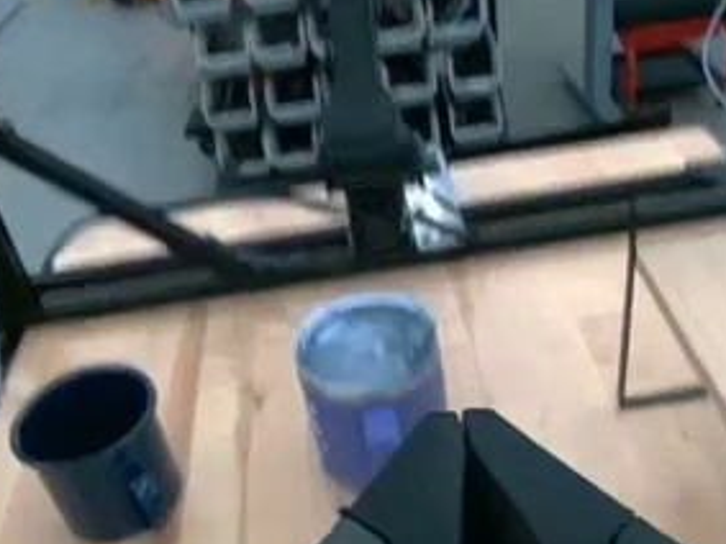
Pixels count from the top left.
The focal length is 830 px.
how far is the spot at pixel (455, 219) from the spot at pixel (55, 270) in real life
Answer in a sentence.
It comes to 16.1 in.
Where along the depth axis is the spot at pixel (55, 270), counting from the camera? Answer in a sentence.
It's roughly 33.5 in from the lens.
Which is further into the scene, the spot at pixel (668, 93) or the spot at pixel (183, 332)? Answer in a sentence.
My answer is the spot at pixel (668, 93).
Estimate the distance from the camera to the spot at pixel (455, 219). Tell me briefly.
31.8 in or so.
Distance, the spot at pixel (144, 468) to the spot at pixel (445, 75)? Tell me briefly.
Straight line: 75.9 in.
